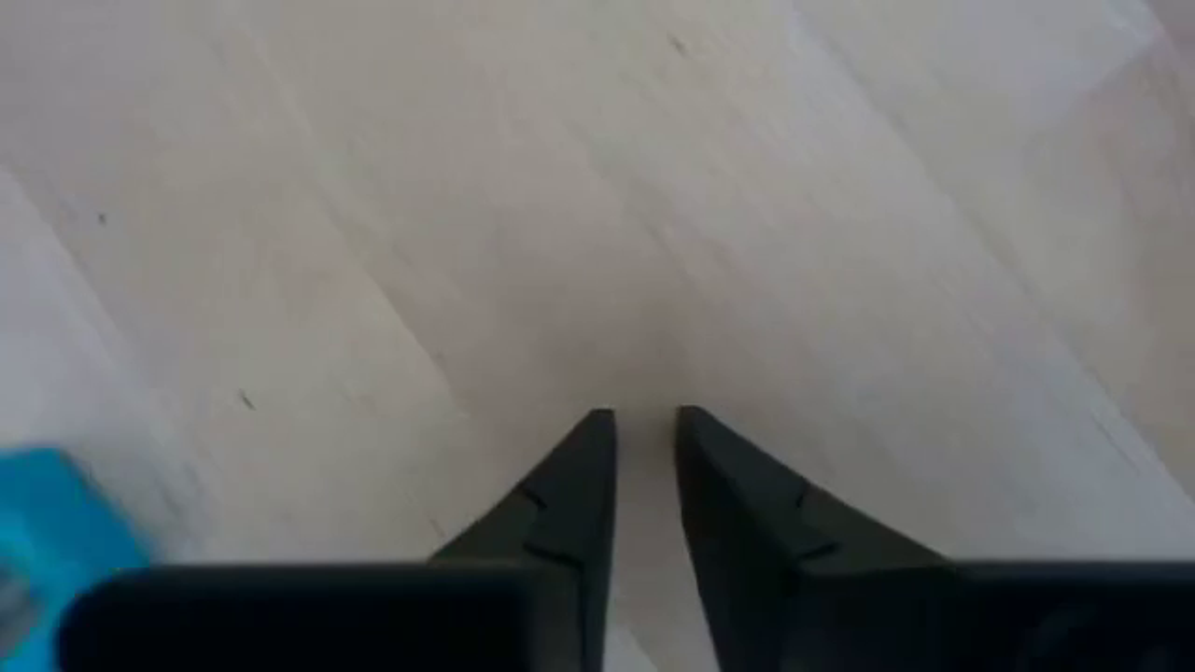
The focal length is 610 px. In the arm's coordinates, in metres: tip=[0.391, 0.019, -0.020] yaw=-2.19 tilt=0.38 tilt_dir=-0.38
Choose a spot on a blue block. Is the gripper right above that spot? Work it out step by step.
Blue block: pixel (68, 542)
Going straight down, the gripper lands at: (653, 435)
Offset right in the picture ≈ -0.101 m
Offset up in the picture ≈ -0.019 m
Picture right, in the arm's axes = (cos(yaw), sin(yaw)) = (cos(-2.19), sin(-2.19)) = (-0.580, -0.814)
Picture up, in the arm's axes = (-sin(yaw), cos(yaw)) = (0.814, -0.580)
Move = offset right × picture right + offset up × picture up = -0.101 × (-0.580, -0.814) + (-0.019) × (0.814, -0.580) = (0.043, 0.093) m
Goal = tip + move = (0.391, 0.019) + (0.043, 0.093) = (0.434, 0.112) m
Length of the move = √(0.043² + 0.093²) = 0.102 m
Lined up (within 0.02 m)? 0.102 ≥ 0.02, so no
